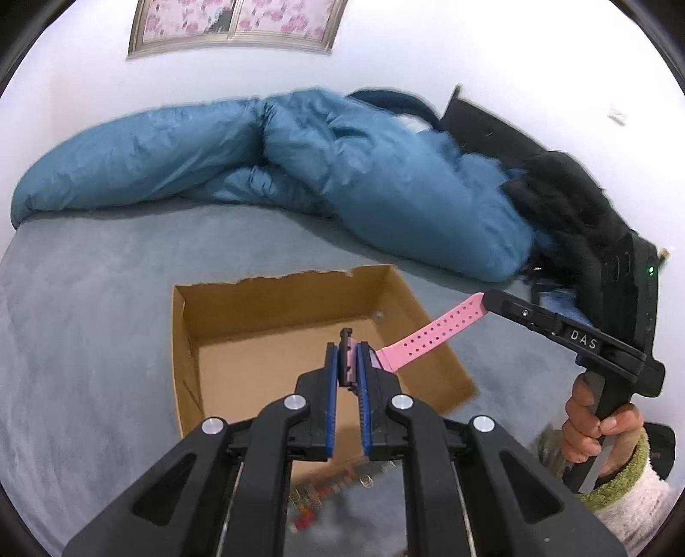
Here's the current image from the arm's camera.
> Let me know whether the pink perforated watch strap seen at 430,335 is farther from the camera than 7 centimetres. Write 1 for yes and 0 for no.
1
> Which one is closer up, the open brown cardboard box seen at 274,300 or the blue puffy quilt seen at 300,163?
the open brown cardboard box
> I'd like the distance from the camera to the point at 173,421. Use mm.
245 millimetres
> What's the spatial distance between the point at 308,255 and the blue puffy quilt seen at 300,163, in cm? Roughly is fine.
19 centimetres
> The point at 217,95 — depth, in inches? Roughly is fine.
47 inches
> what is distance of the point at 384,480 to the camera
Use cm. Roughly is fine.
26 centimetres
